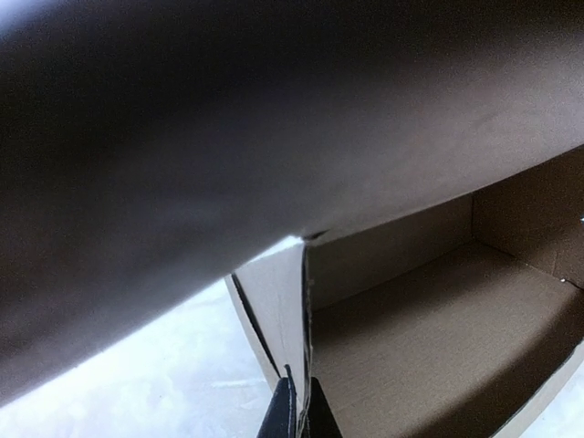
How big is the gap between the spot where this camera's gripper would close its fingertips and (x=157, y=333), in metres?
0.188

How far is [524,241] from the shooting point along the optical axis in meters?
0.243

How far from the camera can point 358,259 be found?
249mm

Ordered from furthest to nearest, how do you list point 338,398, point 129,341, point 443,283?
1. point 443,283
2. point 129,341
3. point 338,398

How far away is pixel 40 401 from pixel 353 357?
0.249 meters

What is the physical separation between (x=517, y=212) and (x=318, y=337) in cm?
20.6

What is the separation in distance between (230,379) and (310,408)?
0.509ft

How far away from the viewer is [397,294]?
9.88 inches

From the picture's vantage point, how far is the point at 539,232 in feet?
0.739

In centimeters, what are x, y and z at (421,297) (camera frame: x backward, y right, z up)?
(-24.3, 10.4, -6.4)

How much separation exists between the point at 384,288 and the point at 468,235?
0.111 meters

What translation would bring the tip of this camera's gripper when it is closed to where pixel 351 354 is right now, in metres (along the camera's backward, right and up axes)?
(-0.114, 0.040, -0.043)

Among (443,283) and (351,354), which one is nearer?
(351,354)

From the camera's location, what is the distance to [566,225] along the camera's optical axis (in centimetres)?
19.8

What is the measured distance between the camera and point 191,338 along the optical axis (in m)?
0.233

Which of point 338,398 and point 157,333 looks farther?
point 157,333

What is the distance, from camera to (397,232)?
253 millimetres

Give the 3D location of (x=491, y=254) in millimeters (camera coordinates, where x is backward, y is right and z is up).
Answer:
(-271, 192, -33)

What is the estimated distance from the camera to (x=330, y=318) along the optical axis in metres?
0.241

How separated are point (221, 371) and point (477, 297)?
0.209 metres

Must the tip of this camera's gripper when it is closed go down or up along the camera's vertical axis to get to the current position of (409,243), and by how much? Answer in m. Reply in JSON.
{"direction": "up", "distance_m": 0.031}

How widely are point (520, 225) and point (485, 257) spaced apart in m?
0.047

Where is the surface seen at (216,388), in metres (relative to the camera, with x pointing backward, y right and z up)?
(-0.195, -0.052, -0.115)

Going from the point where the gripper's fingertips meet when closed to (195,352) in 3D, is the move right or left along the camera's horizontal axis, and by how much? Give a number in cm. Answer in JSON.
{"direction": "left", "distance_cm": 7.4}

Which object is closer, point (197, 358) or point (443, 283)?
point (197, 358)

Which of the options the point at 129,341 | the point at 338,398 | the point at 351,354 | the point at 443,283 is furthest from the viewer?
the point at 443,283

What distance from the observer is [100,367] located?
20.6 cm
